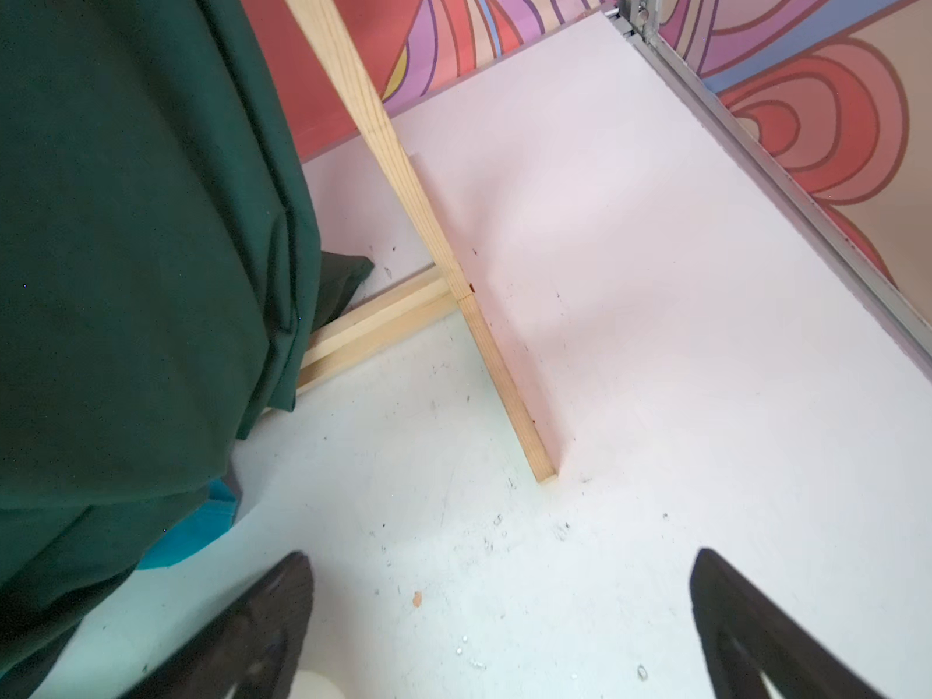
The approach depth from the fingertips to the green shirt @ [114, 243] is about 7.4 cm.
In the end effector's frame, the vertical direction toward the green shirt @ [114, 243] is up.
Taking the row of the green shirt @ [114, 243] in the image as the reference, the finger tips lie below it.
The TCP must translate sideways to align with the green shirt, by 13.8 cm to the left.
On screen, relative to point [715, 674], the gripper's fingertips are higher.
